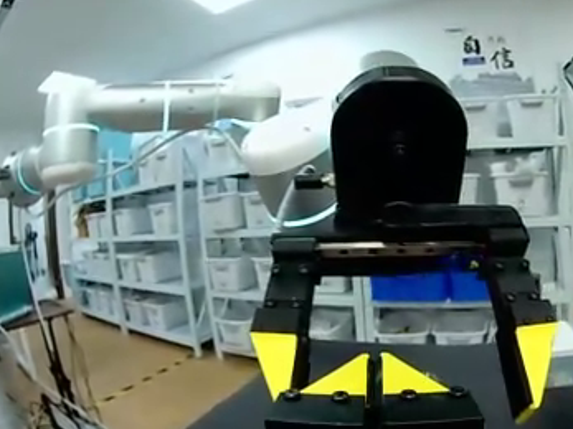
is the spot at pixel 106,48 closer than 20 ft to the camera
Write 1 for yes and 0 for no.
1

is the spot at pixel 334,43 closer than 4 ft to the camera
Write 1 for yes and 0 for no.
0

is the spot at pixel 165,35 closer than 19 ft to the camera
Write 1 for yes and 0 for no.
1

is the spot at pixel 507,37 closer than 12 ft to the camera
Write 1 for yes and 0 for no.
1

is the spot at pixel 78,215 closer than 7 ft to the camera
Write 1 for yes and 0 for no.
0

